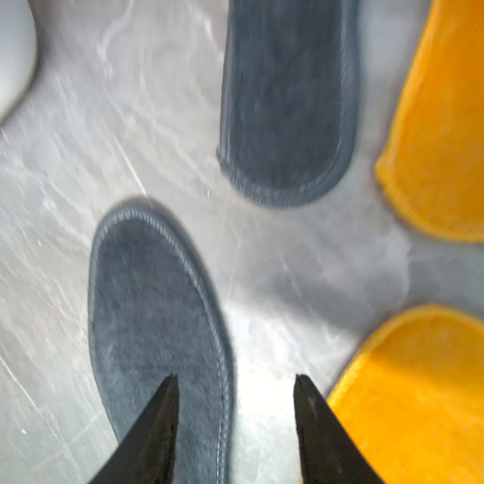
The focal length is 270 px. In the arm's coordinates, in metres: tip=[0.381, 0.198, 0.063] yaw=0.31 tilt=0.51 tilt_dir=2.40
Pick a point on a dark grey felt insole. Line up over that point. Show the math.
Dark grey felt insole: at (157, 331)
Going straight down, the gripper lands at: (261, 340)
Offset right in the image ≈ -0.059 m
Offset up in the image ≈ 0.000 m
Image right, in the arm's axes = (cos(yaw), sin(yaw)) = (cos(0.31), sin(0.31)) = (0.952, 0.305)
Image up, in the arm's axes = (-sin(yaw), cos(yaw)) = (-0.305, 0.952)
Move = offset right × image right + offset up × image up = -0.059 × (0.952, 0.305) + 0.000 × (-0.305, 0.952) = (-0.056, -0.018) m
Target = tip + move = (0.381, 0.198) + (-0.056, -0.018) = (0.325, 0.180) m
Distance to move = √((-0.056)² + (-0.018)²) = 0.059 m
Lined up already (within 0.02 m)? 0.059 ≥ 0.02, so no
